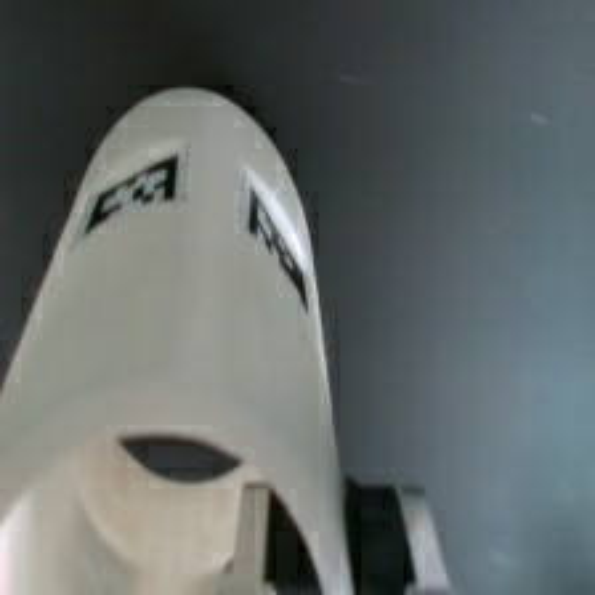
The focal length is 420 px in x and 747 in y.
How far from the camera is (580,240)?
162 mm

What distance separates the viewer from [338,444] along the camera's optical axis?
17.8 cm

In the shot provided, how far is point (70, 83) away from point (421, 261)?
135 millimetres

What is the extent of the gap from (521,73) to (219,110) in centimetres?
11.2

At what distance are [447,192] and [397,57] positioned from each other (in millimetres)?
35

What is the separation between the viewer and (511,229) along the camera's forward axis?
161 millimetres

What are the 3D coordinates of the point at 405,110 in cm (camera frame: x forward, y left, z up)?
(15.3, -3.8, 3.7)

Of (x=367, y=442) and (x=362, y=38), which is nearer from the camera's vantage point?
(x=362, y=38)

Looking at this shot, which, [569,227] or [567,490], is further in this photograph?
[567,490]

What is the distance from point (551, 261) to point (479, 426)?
4.6 centimetres

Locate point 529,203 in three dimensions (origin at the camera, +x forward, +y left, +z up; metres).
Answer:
(0.159, -0.086, 0.019)

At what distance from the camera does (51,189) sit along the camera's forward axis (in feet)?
0.52

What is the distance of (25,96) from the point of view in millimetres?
153

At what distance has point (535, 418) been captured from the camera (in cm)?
17.6

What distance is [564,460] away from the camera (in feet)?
0.59

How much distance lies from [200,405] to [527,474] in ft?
0.55

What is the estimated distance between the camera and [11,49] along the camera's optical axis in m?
0.15

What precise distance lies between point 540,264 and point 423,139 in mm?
55

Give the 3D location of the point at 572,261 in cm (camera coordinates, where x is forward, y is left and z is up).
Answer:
(16.3, -10.5, 0.7)

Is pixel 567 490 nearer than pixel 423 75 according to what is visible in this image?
No

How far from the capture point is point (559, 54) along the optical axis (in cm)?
14.9
